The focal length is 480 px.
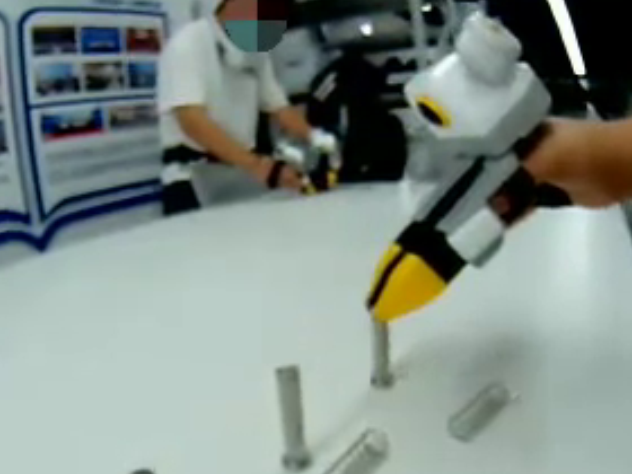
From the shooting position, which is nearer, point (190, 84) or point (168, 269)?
point (168, 269)

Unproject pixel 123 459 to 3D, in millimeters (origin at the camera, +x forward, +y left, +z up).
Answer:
(244, 115, -129)

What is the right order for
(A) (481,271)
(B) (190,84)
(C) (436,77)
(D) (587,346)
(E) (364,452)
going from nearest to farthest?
(E) (364,452) → (C) (436,77) → (D) (587,346) → (A) (481,271) → (B) (190,84)

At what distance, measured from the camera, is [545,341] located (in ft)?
1.212

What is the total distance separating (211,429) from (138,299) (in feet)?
1.107

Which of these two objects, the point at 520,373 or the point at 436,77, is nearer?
the point at 436,77

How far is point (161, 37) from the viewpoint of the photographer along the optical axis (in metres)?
2.601

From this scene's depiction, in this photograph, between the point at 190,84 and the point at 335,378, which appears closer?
the point at 335,378

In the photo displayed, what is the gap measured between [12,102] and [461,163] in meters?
2.281

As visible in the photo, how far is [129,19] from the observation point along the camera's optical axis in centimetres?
240.6

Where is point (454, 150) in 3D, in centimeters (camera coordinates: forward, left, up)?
(32.7, -9.8, 6.4)

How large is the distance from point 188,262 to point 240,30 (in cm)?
90.1

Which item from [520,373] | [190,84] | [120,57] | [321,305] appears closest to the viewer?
[520,373]

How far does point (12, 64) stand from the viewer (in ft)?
6.150

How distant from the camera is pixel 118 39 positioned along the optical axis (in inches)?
93.11

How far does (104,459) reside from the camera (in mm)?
243

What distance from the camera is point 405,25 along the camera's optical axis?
326.5 centimetres

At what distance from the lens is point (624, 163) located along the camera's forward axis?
0.862 feet

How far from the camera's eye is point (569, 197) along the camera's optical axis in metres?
0.299

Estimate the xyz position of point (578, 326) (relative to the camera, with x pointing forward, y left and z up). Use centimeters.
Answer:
(39.7, -24.9, -7.1)

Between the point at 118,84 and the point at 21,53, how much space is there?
0.604 meters

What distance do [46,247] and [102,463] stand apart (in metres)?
2.229

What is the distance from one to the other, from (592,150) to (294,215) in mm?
897
